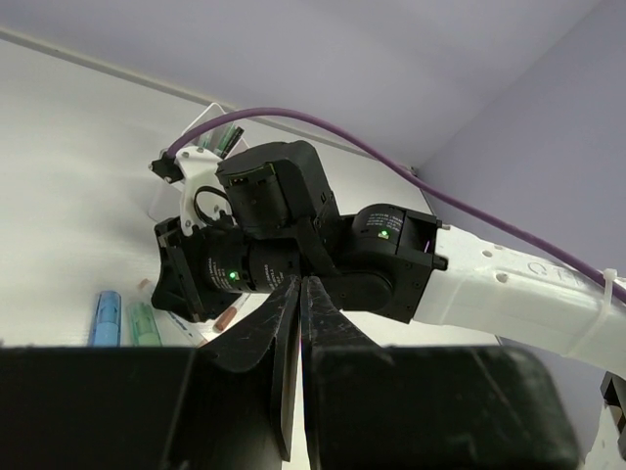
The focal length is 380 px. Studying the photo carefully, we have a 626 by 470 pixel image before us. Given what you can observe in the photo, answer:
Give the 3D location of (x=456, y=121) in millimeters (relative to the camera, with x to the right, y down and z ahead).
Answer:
(350, -295, 948)

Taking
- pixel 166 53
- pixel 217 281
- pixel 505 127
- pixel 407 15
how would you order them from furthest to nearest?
pixel 505 127 → pixel 407 15 → pixel 166 53 → pixel 217 281

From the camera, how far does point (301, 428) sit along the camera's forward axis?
1.409 ft

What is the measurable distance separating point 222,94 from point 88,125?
0.900ft

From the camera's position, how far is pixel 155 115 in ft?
1.89

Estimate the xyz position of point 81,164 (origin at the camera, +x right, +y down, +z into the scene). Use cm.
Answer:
(-28.1, -9.1, 45.6)

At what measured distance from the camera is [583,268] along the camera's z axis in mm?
268

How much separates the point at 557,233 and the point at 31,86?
917mm

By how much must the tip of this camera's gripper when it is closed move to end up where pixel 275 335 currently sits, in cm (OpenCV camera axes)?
(-0.3, 0.5, -6.3)

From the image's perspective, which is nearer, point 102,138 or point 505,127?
point 102,138

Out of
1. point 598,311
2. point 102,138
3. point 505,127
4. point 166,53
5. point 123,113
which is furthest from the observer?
point 505,127

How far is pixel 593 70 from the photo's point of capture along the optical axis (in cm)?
74.5

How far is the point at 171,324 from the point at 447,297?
289mm

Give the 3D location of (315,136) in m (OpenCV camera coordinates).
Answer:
(0.000, -0.222, 0.817)

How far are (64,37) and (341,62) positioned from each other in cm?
44.9

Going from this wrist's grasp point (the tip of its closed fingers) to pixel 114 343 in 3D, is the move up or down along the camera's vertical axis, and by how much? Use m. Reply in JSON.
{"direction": "down", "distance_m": 0.080}

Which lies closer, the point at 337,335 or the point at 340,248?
the point at 337,335

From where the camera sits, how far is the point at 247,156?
0.27 meters

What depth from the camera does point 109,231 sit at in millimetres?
429

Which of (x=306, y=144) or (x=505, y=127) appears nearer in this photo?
(x=306, y=144)

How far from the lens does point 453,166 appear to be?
0.98m

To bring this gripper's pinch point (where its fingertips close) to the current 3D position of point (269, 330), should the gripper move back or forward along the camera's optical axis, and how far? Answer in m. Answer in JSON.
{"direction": "back", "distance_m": 0.059}

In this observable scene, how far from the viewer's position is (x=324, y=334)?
0.09m

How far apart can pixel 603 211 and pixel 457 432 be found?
865mm

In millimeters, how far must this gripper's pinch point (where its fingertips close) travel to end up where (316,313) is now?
49

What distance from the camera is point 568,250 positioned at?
2.466 feet

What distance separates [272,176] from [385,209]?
9.5cm
